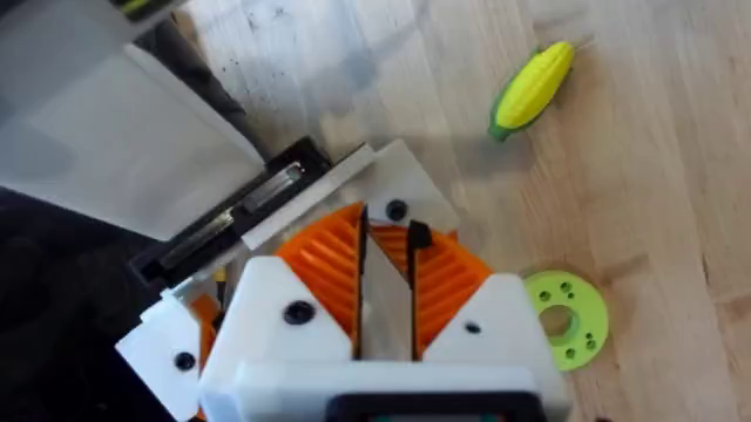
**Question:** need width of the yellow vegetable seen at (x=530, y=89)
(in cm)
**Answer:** 3.3 cm

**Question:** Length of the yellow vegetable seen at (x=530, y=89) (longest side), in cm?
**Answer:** 9.0 cm

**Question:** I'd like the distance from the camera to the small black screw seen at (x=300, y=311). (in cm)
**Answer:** 13.8 cm

